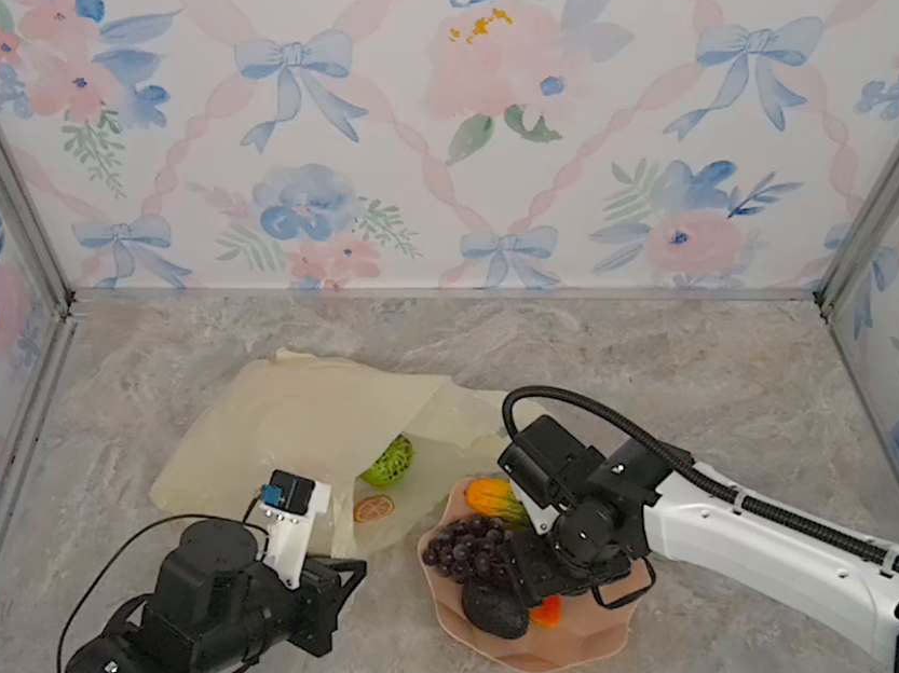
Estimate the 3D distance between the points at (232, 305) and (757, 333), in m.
0.79
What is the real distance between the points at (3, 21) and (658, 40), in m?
0.78
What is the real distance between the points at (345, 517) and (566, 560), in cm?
20.8
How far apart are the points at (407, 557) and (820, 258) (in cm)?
80.5
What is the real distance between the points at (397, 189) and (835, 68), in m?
0.58
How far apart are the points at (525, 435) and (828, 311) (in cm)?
83.1
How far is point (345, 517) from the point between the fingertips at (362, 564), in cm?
4.7
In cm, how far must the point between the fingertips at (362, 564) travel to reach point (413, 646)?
18.8
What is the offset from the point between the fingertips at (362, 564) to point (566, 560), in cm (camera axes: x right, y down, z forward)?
18.7, -1.1, -3.1
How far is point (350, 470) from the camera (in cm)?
80.2
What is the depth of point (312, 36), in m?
0.98
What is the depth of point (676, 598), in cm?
94.0
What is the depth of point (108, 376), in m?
1.14
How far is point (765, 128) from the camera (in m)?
1.07
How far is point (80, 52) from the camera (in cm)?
98.4
